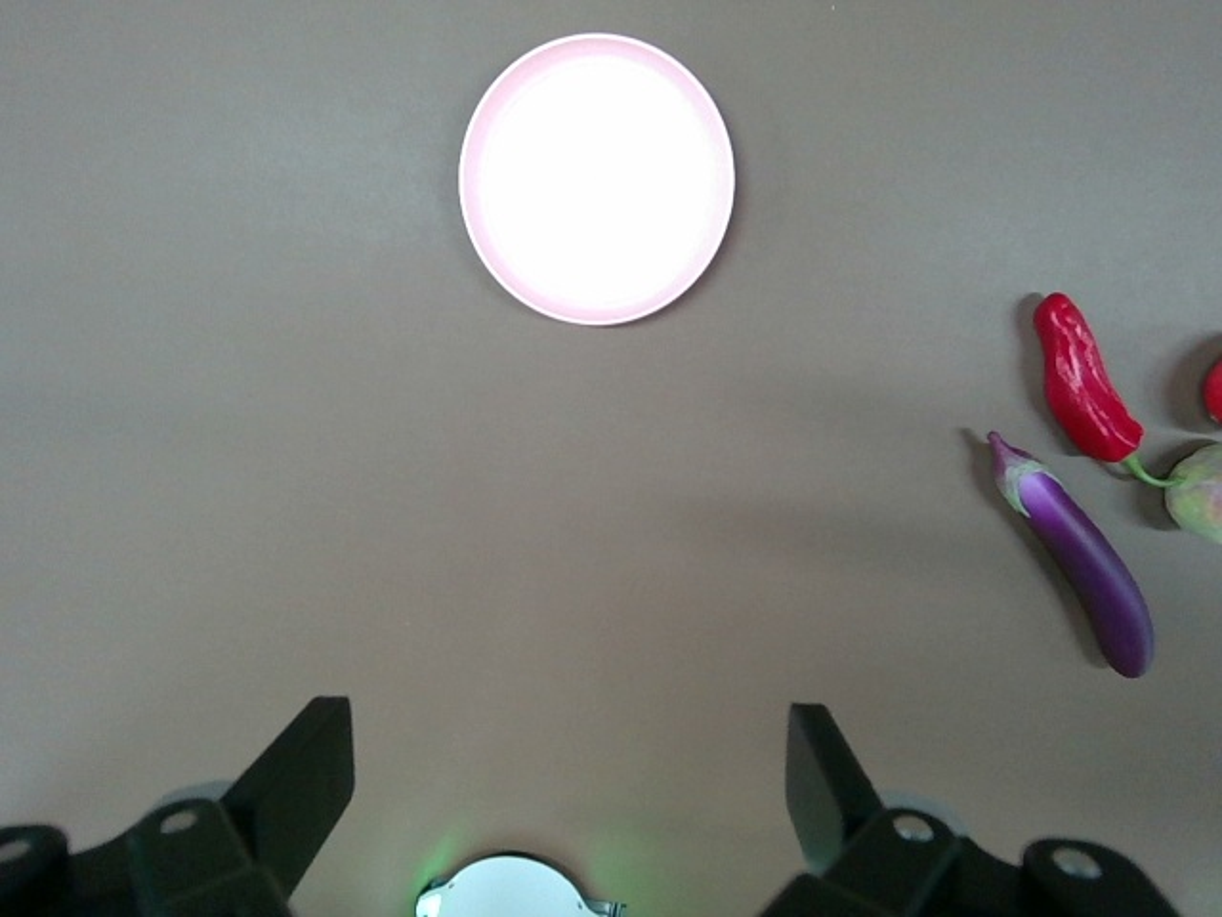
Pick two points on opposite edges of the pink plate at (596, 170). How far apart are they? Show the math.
Actual size ~ 19.7 cm
Edges: (461, 179), (734, 179)
Size in pixels = 734 - 461 = 273 px
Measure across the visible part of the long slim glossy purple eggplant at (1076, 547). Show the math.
Actual size ~ 3.7 cm
Edges: (1056, 560), (1099, 533)
Size in pixels = sqrt((1099 - 1056)**2 + (560 - 533)**2) = 51 px
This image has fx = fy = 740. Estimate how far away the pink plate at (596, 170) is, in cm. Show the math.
Depth = focal length * actual size / size in pixels = 740 * 19.7 / 273 = 53.4 cm
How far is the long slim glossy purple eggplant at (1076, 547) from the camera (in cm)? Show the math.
Depth = focal length * actual size / size in pixels = 740 * 3.7 / 51 = 53.7 cm
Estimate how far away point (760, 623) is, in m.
0.635
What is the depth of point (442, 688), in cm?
66.4
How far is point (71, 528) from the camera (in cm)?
64.0
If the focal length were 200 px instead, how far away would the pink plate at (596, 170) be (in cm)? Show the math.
Depth = focal length * actual size / size in pixels = 200 * 19.7 / 273 = 14.4 cm
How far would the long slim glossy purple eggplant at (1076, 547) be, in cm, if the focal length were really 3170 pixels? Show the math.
Depth = focal length * actual size / size in pixels = 3170 * 3.7 / 51 = 230.0 cm
